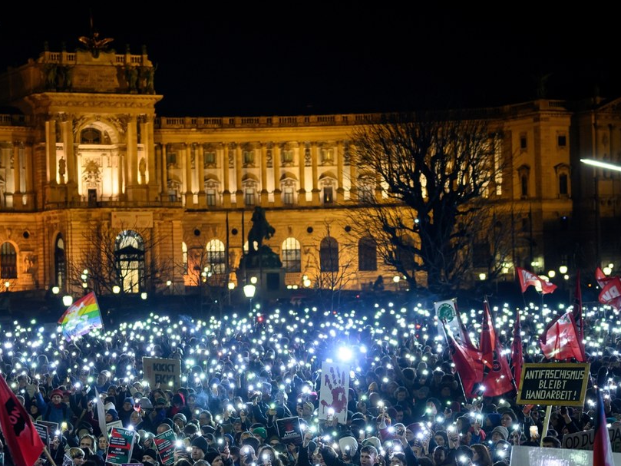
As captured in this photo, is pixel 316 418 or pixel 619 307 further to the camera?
pixel 619 307

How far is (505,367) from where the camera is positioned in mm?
24953

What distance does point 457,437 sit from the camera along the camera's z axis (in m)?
19.6

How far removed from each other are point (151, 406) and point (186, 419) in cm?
151

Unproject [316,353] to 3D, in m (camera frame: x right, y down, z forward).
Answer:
(0.15, 2.86, 35.73)

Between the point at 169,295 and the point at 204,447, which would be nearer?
the point at 204,447

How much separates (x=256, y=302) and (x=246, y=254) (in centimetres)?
1125

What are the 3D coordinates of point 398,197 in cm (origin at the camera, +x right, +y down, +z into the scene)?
(429, -173, 7392)

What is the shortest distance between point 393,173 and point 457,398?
43.4m

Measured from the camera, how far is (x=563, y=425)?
21.3 metres

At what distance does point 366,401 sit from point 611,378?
4453mm

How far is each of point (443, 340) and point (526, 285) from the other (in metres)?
6.92

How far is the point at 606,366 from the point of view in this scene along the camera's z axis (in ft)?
89.8

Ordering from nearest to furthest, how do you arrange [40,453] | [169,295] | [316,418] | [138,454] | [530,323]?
[40,453]
[138,454]
[316,418]
[530,323]
[169,295]

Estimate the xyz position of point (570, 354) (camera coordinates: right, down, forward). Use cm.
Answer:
(472, 220, 2746)

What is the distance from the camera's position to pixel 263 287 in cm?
7616

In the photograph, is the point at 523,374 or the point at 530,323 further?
the point at 530,323

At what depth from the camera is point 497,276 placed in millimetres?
70395

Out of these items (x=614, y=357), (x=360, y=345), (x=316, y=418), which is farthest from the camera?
(x=360, y=345)

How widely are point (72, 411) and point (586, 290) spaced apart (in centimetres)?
4377

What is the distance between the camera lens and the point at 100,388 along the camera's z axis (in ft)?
91.2

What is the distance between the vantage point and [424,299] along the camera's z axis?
5470cm

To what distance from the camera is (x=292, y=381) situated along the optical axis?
1106 inches
